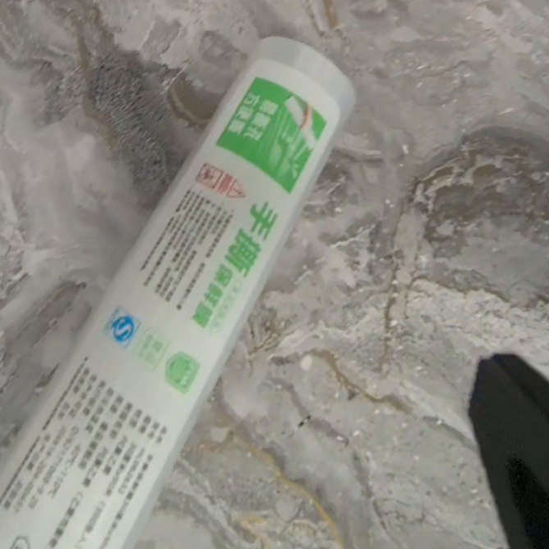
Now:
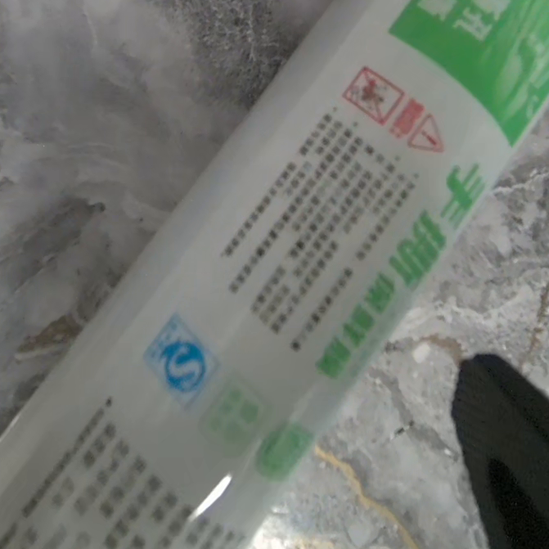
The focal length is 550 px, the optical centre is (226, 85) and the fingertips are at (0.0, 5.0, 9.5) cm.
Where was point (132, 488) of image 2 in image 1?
[99, 397]
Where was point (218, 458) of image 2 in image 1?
[144, 373]
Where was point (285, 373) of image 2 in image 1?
[175, 323]
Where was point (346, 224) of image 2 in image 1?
[199, 240]
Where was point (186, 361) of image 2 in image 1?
[123, 325]
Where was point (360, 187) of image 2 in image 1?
[205, 221]
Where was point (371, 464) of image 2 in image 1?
[284, 451]
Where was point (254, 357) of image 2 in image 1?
[158, 317]
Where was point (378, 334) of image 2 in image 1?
[228, 303]
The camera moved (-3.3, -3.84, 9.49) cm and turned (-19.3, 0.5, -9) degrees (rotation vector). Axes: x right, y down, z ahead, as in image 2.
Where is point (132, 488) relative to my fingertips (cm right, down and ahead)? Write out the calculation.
Match in image 1: (99, 397)
Lens distortion: small
With the camera's turn undone = (99, 397) rotated by (19.3, -0.5, 9) degrees = (80, 165)
Disparity in y = 165 − 488 = -323 px
Pixels from centre = 165 − 85 = 80 px
Depth = (focal length × move down − pixels from centre × move ahead) ÷ disparity = (550 × (-3.84) − 80 × 9.49) ÷ (-323) = (-2112 − 759.2) ÷ (-323) = -2871.2 ÷ (-323) = 8.9 cm
Right of the camera ≈ -1.5 cm
Down from the camera ≈ 6.1 cm
From the fingertips = (right, down, depth) − fingertips = (-1.5, 6.1, 8.9) − (0.0, 5.0, 9.5) = (-1.5, 1.1, -0.6) cm
Is that point where the fingertips would close? yes
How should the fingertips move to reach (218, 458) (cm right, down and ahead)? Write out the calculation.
Match in image 1: (144, 373)
Lens distortion: small
With the camera's turn undone = (144, 373) rotated by (19.3, -0.5, 9) degrees = (122, 152)
Disparity in y = 152 − 458 = -306 px
Pixels from centre = 152 − 85 = 67 px
Depth = (focal length × move down − pixels from centre × move ahead) ÷ disparity = (550 × (-3.84) − 67 × 9.49) ÷ (-306) = (-2112 − 635.83) ÷ (-306) = -2747.83 ÷ (-306) = 9.0 cm
Right of the camera ≈ -0.1 cm
Down from the camera ≈ 5.7 cm
From the fingertips = (right, down, depth) − fingertips = (-0.1, 5.7, 9.0) − (0.0, 5.0, 9.5) = (-0.1, 0.7, -0.5) cm
Is that point where the fingertips would close? yes
